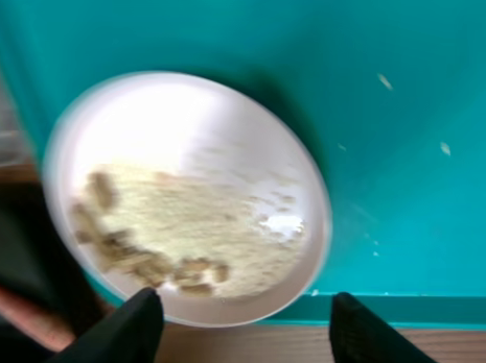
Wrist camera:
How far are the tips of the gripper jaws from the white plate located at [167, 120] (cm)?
13.7 centimeters

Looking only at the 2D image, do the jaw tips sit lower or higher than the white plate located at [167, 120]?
lower

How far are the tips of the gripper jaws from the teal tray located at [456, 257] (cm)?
18.2 centimeters

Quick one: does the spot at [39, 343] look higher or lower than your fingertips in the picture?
lower

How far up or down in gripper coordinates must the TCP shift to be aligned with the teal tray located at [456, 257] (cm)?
down 6.4 centimeters

